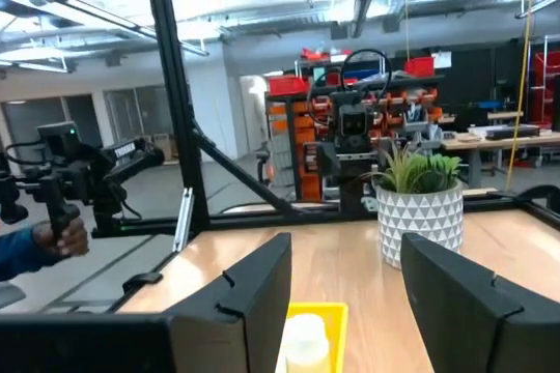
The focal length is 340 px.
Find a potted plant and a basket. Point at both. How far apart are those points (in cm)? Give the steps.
Potted plant: pixel (418, 184), depth ≈ 49.2 cm
Basket: pixel (333, 311), depth ≈ 38.5 cm
Difference in the image plane ≈ 19.7 cm
Depth difference = 49.2 − 38.5 = 10.7 cm
Total distance = √(difference in the image plane² + depth difference²) = √(19.7² + 10.7²) = 22.4 cm
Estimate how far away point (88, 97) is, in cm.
489.4
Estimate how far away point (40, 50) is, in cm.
457.2
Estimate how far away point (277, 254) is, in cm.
8.6
